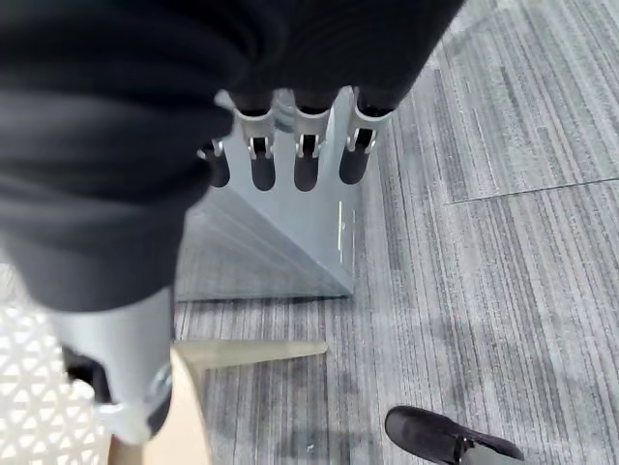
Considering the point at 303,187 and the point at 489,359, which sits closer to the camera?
the point at 303,187

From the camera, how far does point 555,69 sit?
618mm

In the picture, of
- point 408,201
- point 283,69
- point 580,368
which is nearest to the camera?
point 283,69

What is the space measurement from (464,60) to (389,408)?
770 mm

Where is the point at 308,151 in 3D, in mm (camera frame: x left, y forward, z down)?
(-3, 159, -52)

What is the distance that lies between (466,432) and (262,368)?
1.213ft

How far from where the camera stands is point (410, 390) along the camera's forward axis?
51.7 centimetres

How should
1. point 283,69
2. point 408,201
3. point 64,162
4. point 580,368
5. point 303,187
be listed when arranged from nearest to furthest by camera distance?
point 64,162 < point 283,69 < point 303,187 < point 580,368 < point 408,201

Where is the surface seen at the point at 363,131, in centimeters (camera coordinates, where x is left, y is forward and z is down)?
(-2.8, 13.9, -5.4)

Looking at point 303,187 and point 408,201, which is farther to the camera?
point 408,201

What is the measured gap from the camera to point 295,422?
1.865ft

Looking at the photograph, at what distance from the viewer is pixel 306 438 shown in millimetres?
554

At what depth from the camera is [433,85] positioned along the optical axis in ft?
2.34

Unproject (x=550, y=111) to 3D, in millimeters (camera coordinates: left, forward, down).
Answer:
(-483, 589, -268)

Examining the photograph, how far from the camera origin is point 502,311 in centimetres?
50.7

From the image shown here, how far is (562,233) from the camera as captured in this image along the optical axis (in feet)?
1.68

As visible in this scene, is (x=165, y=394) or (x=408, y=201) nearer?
(x=165, y=394)

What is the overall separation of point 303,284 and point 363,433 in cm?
27.6

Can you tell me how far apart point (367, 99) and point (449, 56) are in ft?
2.64

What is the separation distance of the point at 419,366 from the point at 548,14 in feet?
2.71

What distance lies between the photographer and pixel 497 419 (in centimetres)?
46.2

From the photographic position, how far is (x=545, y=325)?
48.1cm

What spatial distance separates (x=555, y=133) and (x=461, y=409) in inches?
20.90
